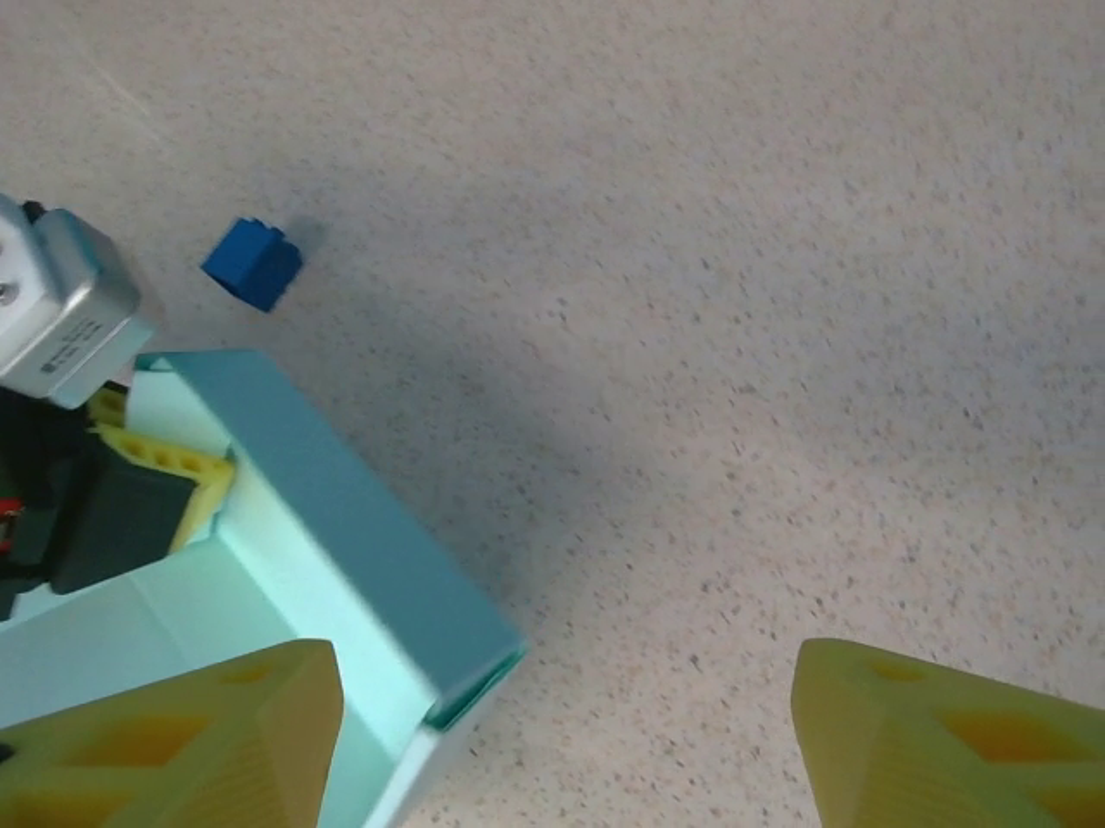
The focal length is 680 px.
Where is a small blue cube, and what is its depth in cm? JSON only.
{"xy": [252, 263], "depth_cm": 38.0}
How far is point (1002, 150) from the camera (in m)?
0.348
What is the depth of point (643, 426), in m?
0.333
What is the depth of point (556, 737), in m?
0.290
